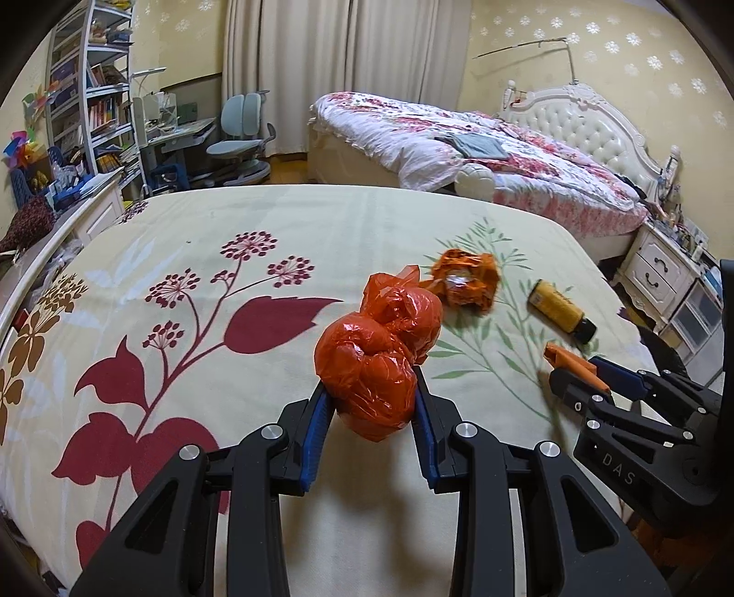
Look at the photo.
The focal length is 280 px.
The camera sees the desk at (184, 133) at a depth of 129 cm.
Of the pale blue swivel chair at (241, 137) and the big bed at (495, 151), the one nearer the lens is the big bed.
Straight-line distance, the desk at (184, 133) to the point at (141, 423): 200 cm.
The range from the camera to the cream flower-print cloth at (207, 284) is 21 cm.
